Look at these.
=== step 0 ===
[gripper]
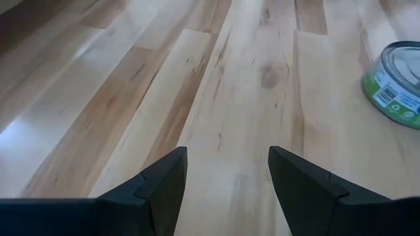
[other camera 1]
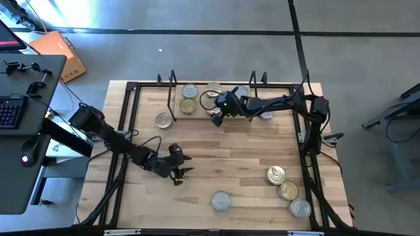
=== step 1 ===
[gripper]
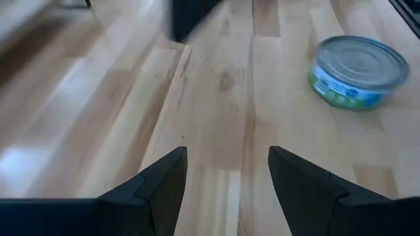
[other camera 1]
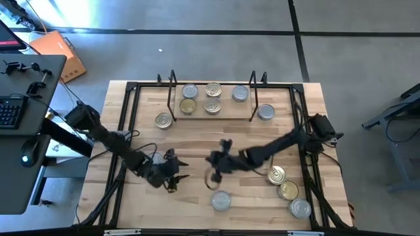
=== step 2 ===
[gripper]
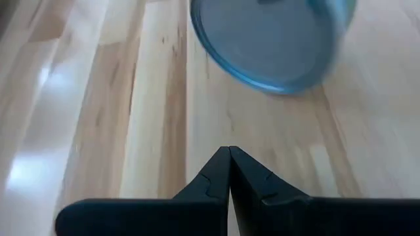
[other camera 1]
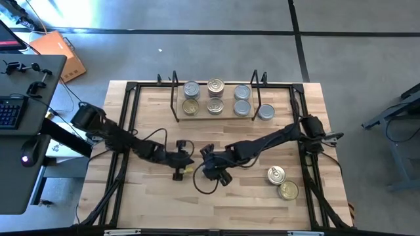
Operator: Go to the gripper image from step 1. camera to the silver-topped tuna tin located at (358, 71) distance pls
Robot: about 8.0 inches
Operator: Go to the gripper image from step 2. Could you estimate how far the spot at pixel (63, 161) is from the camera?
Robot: about 6.0 inches
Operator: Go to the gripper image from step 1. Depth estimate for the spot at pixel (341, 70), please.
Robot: about 8.1 inches
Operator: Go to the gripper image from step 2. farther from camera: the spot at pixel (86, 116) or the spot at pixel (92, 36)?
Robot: the spot at pixel (92, 36)
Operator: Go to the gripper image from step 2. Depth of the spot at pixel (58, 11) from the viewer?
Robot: about 9.3 inches
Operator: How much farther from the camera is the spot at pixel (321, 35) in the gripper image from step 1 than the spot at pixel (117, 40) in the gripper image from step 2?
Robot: 3.8 inches
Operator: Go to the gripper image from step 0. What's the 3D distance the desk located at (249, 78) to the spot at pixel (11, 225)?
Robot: about 7.9 inches
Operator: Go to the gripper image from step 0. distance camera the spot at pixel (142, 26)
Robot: about 10.1 inches
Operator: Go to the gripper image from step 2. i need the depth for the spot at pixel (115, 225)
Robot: about 1.4 inches
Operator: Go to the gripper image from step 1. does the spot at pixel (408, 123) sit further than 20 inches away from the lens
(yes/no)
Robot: no
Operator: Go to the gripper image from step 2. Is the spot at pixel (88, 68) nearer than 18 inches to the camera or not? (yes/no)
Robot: yes
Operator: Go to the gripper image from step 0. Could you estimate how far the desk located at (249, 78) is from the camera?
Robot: about 8.3 inches
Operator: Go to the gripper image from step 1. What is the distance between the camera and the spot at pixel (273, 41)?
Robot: about 11.5 inches
